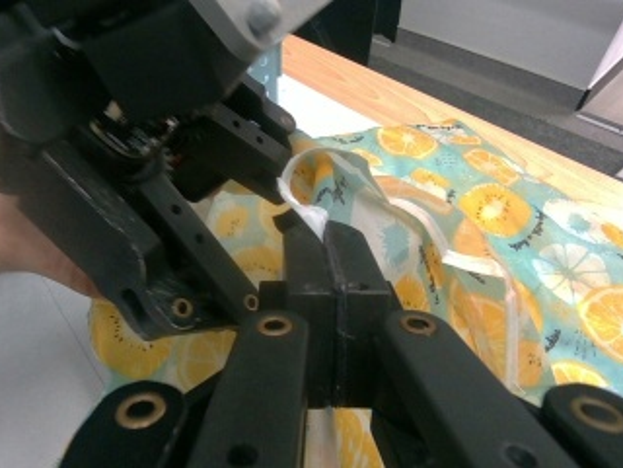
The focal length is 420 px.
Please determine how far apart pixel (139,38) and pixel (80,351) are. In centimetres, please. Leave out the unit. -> 23.5
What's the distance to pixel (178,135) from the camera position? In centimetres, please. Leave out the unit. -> 13.0
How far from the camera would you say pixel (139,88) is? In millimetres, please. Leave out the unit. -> 73
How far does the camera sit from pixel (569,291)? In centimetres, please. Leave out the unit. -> 26.2
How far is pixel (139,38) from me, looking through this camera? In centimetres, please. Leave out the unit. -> 6.6
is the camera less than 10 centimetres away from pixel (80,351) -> no
